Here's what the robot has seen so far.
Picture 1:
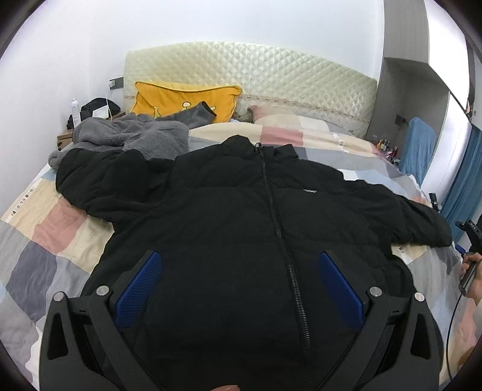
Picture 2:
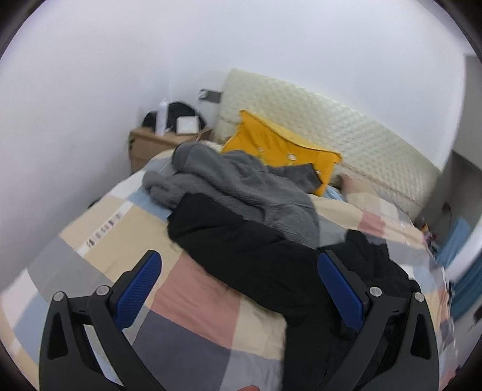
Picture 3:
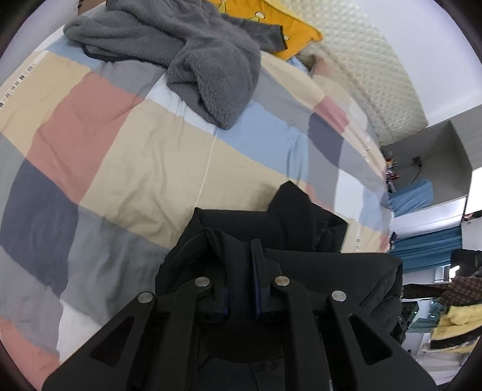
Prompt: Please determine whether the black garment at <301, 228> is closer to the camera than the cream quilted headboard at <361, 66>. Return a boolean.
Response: true

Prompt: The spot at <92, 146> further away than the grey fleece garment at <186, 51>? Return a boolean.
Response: false

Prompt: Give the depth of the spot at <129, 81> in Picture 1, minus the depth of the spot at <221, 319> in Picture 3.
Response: 80.1 cm

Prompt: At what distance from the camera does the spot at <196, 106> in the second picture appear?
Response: 121.0 cm

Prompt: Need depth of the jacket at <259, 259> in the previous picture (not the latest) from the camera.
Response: 38.1 cm

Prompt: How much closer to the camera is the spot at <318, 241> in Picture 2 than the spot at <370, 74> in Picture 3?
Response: 13.6 cm

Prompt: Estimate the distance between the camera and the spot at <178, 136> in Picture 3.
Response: 30.8 cm

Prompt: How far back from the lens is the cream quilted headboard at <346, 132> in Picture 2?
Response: 93.1 cm

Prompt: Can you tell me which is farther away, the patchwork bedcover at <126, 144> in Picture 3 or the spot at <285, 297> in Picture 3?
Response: the patchwork bedcover at <126, 144> in Picture 3

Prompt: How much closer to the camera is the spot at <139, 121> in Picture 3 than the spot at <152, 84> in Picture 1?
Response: 55.8 cm

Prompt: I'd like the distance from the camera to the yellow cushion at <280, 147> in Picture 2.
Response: 95.5 cm

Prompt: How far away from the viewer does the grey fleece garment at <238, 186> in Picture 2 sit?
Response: 58.0 cm

